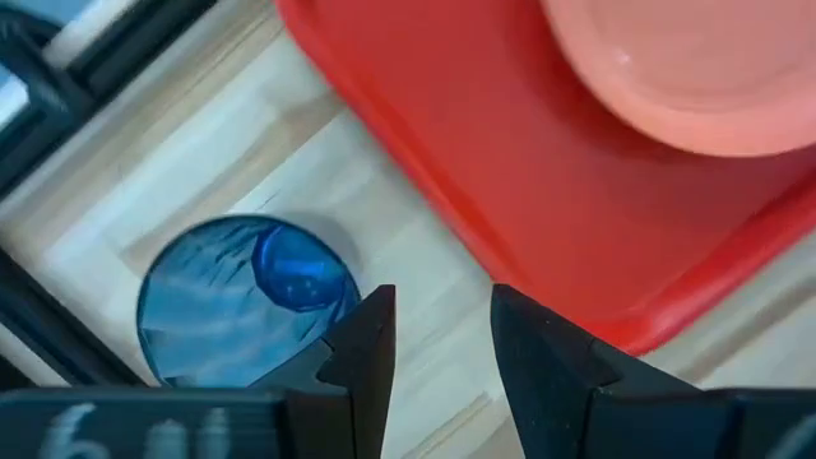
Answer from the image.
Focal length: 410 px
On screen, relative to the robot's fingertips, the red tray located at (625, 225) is higher.
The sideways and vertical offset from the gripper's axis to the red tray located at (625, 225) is 134 millimeters right and 34 millimeters down.
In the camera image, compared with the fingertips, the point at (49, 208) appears higher.
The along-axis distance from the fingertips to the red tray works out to 168 millimeters.
